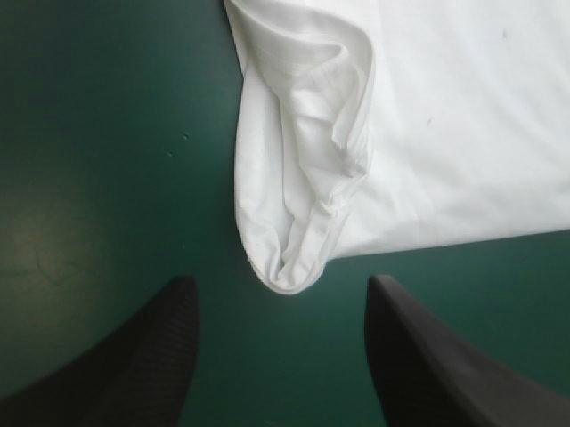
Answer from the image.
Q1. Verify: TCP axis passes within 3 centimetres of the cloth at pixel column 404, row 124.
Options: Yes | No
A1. No

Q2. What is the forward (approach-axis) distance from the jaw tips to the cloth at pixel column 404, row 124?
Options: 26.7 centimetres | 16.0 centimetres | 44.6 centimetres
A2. 16.0 centimetres

